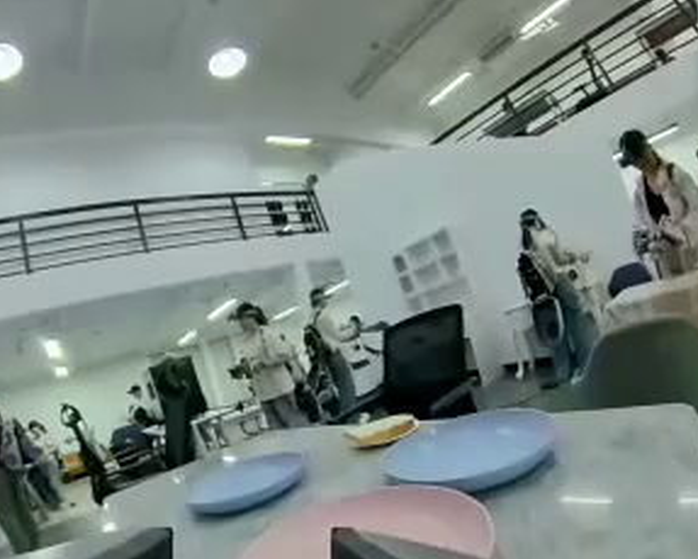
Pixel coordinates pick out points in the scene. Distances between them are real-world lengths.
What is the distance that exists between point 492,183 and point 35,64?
592.9 cm

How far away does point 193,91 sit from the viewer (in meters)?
5.403

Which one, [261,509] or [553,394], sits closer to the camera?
[261,509]

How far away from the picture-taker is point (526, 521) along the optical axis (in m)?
0.310

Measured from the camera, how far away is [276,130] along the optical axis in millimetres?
6305

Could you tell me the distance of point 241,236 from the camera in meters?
5.105

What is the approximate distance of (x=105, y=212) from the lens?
4.008 m

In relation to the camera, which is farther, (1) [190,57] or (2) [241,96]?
(2) [241,96]

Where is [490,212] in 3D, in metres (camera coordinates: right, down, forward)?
(1.585, -0.764, 4.264)

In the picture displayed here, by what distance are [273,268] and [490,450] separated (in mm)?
4809

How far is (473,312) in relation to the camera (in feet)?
14.148

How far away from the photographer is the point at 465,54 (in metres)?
7.491

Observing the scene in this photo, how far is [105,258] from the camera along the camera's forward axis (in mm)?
3694

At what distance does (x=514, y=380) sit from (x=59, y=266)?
5.228m

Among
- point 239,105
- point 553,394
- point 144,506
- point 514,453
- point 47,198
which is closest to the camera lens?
point 514,453

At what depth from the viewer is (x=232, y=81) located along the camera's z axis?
19.488 feet

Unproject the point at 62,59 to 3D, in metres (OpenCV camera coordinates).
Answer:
(-3.612, -3.263, 3.818)

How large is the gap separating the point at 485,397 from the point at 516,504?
3.567 meters

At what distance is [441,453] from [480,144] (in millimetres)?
4409

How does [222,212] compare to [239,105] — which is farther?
[239,105]

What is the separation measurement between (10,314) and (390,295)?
4656 mm

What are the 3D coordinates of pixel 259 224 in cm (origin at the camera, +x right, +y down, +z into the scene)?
(-130.6, -84.1, 542.8)

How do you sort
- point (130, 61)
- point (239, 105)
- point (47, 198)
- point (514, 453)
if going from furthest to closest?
point (239, 105), point (130, 61), point (47, 198), point (514, 453)
